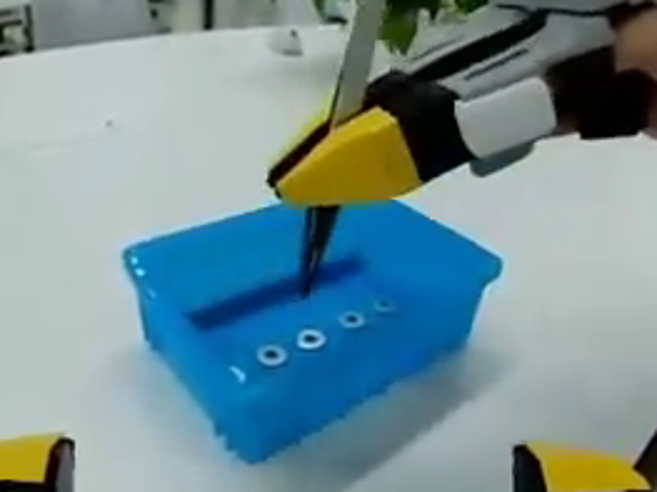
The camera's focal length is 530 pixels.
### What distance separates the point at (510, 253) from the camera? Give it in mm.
389 millimetres.

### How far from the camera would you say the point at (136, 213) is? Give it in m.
0.396 metres.

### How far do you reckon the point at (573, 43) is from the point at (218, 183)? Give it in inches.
13.8 inches.

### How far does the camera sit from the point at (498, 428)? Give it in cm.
24.4 centimetres.

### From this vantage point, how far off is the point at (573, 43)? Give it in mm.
154 millimetres.

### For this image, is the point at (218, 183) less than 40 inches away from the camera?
Yes.

